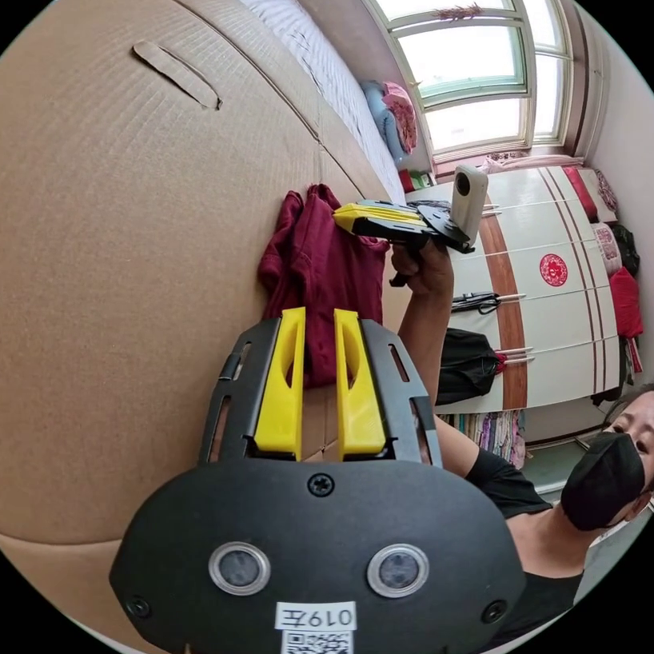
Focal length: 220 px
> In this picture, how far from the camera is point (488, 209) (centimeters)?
roughly 223.2 cm
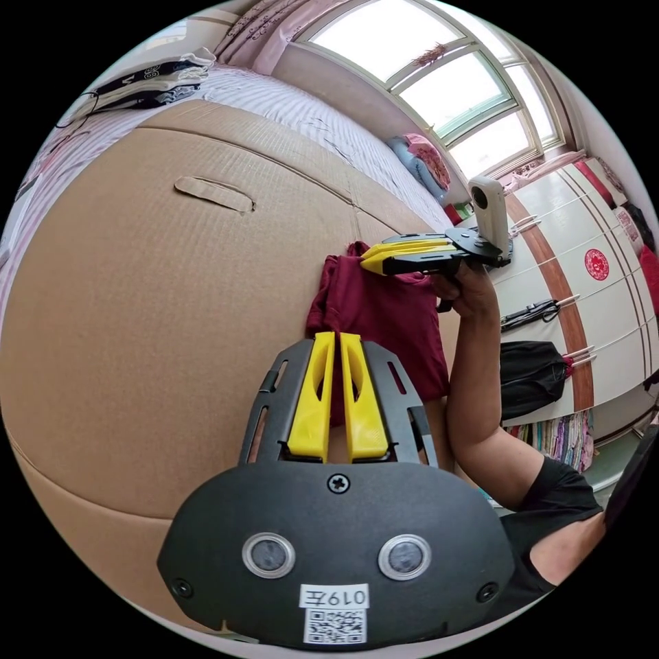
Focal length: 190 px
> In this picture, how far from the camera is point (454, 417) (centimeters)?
roughly 34.2 cm
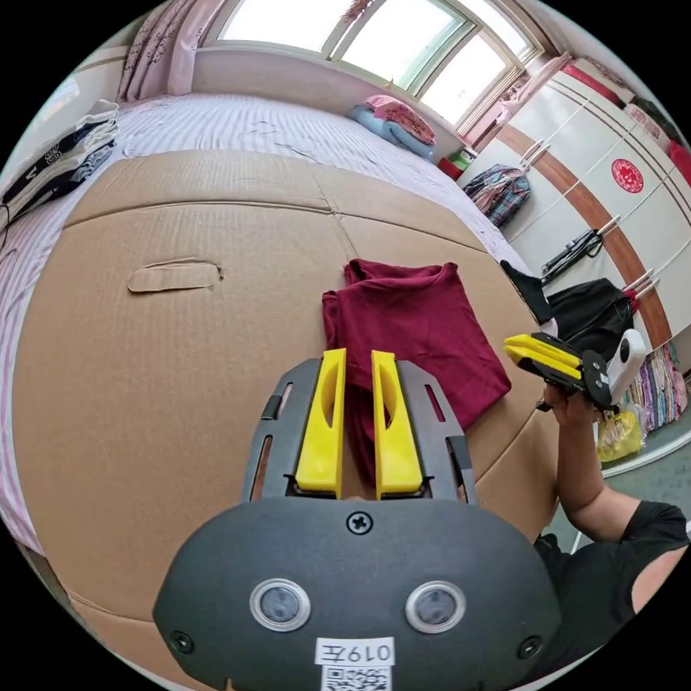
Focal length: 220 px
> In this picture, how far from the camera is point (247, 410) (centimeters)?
roughly 19.5 cm
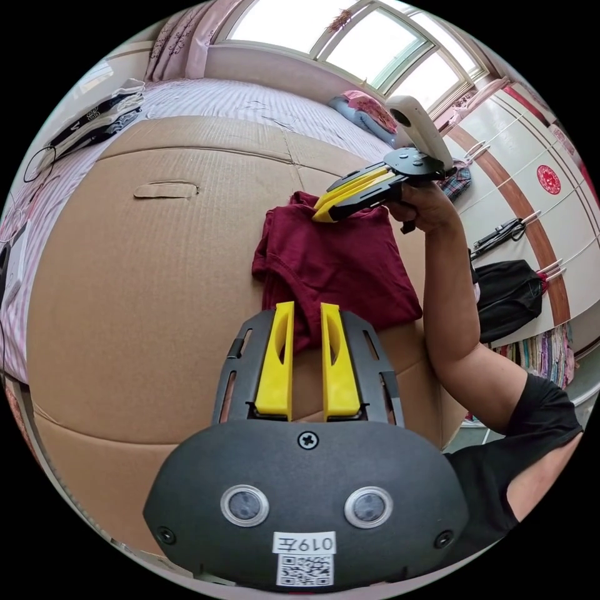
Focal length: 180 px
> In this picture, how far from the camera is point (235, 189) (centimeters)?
roughly 27.7 cm
